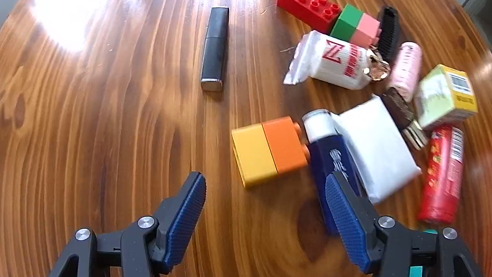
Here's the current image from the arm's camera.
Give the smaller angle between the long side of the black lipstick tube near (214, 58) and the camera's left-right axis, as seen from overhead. Roughly 90 degrees
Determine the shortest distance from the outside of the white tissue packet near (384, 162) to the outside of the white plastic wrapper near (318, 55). Roughly 10 millimeters
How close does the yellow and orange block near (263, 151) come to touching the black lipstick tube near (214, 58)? Roughly 44 millimeters
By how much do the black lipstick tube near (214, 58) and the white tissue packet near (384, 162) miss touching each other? Roughly 84 millimeters
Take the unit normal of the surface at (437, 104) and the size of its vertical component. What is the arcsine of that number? Roughly 0 degrees
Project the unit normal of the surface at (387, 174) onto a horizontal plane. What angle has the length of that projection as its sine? Roughly 5 degrees
